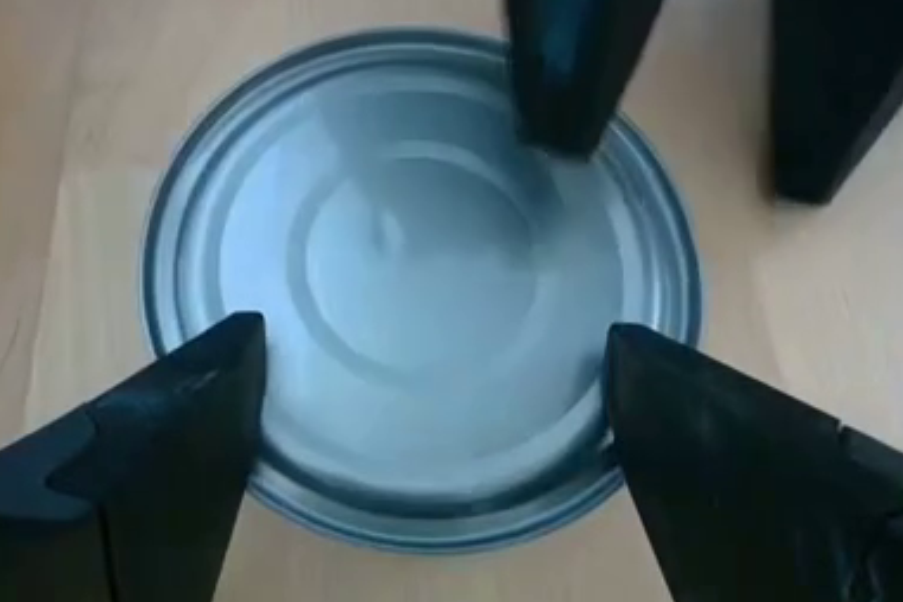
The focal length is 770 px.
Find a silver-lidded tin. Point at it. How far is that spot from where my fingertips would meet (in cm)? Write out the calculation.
Where the fingertips would meet: pixel (434, 360), depth ~ 11.0 cm
Silver-lidded tin: pixel (425, 273), depth ~ 10.9 cm
Forward = object depth - fingertip depth = 10.9 - 11.0 = -0.1 cm
Right of the fingertips ~ -0.1 cm
Down from the fingertips ~ -1.2 cm
Straight-line distance = sqrt(forward**2 + right**2 + down**2) = sqrt((-0.1)**2 + (-0.1)**2 + (-1.2)**2) = 1.2 cm
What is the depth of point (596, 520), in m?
0.110
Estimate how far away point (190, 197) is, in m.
0.114
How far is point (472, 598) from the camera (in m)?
0.104
